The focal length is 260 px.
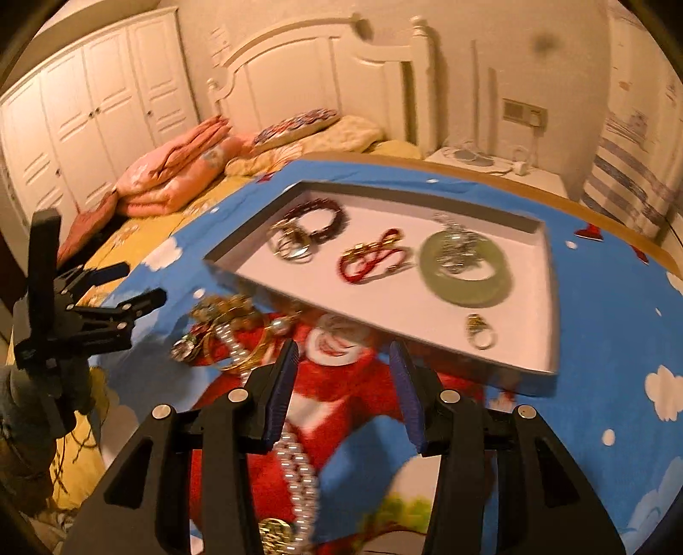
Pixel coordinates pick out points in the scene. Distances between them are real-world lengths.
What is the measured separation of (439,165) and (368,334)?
1.174ft

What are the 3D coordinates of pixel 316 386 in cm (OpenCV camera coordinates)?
(-1.7, 6.6, 15.9)

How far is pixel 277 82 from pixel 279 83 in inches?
0.90

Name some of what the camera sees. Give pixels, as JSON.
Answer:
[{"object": "gold bangle", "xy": [239, 337]}, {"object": "round table", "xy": [619, 221]}, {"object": "green jade disc", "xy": [467, 273]}, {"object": "wardrobe", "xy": [85, 115]}, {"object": "pearl necklace", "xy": [294, 465]}, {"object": "red cord bracelet", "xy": [371, 260]}]

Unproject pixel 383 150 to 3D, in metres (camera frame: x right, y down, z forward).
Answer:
(0.153, -0.496, 0.900)

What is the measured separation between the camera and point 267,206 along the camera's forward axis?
0.935 feet

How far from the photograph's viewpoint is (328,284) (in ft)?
0.728

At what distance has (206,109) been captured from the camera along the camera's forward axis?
1592 millimetres

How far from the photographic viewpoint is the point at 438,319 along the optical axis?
18.1 centimetres

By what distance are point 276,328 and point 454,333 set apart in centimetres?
12.8

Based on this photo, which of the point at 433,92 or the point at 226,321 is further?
the point at 433,92

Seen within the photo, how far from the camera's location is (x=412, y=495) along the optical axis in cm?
10.3

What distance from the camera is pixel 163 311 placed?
22.9 centimetres

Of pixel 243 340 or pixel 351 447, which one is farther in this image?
pixel 243 340

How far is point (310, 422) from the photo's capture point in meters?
0.142

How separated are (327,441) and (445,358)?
8.4 centimetres

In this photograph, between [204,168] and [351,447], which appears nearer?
[351,447]

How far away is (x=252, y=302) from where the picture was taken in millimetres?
200
